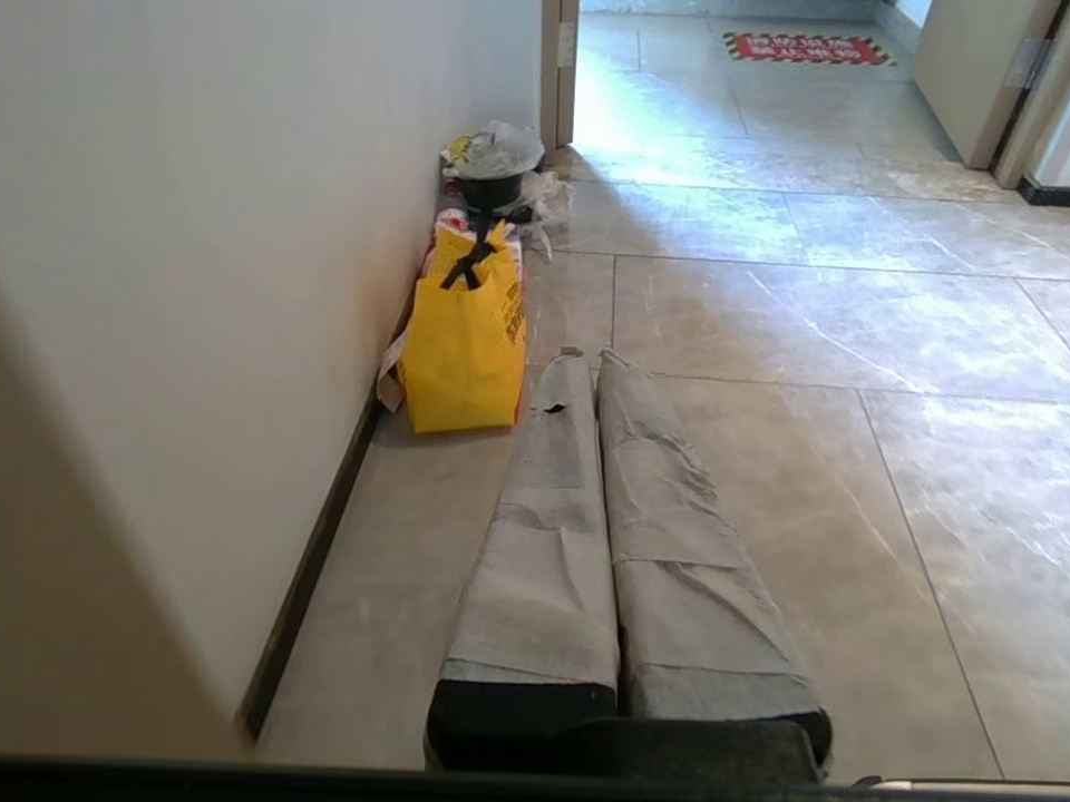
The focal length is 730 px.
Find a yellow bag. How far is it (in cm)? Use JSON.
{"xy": [465, 343], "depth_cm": 100.1}
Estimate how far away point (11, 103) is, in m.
0.406
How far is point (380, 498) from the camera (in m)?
1.028
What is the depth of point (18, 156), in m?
0.415
